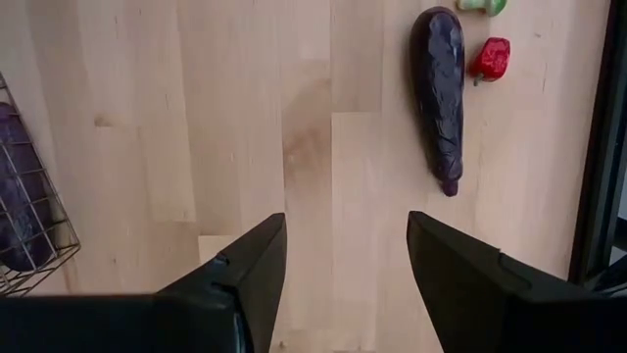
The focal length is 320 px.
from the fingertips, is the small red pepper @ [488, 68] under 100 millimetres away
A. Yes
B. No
B
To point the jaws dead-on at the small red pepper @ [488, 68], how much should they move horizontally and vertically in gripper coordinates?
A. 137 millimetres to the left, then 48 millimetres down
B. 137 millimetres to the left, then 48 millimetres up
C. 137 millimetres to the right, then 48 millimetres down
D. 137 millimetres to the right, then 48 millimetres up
D
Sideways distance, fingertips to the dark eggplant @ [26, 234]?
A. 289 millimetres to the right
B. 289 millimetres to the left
B
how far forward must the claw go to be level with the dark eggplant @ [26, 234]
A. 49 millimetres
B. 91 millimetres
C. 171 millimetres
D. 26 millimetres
C
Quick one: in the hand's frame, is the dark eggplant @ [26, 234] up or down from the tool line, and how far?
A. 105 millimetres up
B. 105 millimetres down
B
